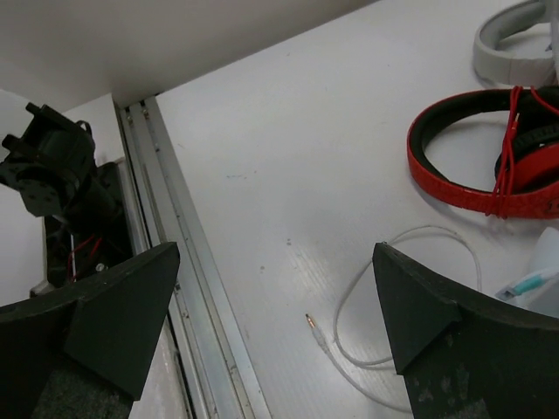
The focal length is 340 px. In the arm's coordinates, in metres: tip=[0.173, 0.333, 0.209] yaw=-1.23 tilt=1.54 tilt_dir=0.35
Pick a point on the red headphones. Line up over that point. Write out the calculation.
Red headphones: pixel (527, 189)
Where the gripper would land: (323, 363)
Gap right in the image ≈ 0.194 m
Gap up in the image ≈ 0.123 m
Image right, in the arm's axes = (cos(yaw), sin(yaw)) = (cos(-1.23), sin(-1.23)) = (0.334, -0.942)
Image up, in the arm's axes = (-sin(yaw), cos(yaw)) = (0.942, 0.334)
Move = gap right × image right + gap up × image up = 0.194 × (0.334, -0.942) + 0.123 × (0.942, 0.334) = (0.181, -0.142) m
Goal = tip + move = (0.173, 0.333) + (0.181, -0.142) = (0.354, 0.191) m
Distance to move = √(0.181² + (-0.142)²) = 0.230 m
Lined up to begin with (within 0.02 m)? 0.230 ≥ 0.02, so no
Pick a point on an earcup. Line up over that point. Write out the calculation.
Earcup: pixel (540, 137)
Where the gripper would land: (323, 363)
Gap right in the image ≈ 0.207 m
Gap up in the image ≈ 0.155 m
Image right, in the arm's axes = (cos(yaw), sin(yaw)) = (cos(-1.23), sin(-1.23)) = (0.334, -0.942)
Image up, in the arm's axes = (-sin(yaw), cos(yaw)) = (0.942, 0.334)
Move = gap right × image right + gap up × image up = 0.207 × (0.334, -0.942) + 0.155 × (0.942, 0.334) = (0.215, -0.143) m
Goal = tip + move = (0.173, 0.333) + (0.215, -0.143) = (0.388, 0.190) m
Distance to move = √(0.215² + (-0.143)²) = 0.258 m
Lined up to begin with (within 0.02 m)? 0.258 ≥ 0.02, so no
